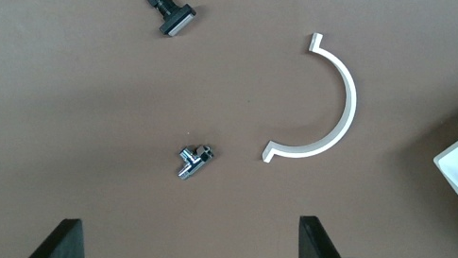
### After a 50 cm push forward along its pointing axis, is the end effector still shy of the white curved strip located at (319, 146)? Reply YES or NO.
NO

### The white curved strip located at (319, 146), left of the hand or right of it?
The answer is right.

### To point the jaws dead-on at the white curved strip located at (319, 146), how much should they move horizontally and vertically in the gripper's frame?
It's 15.7 cm to the right and 5.4 cm down.

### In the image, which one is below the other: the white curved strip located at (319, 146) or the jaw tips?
The jaw tips appear below the white curved strip located at (319, 146) in the image.

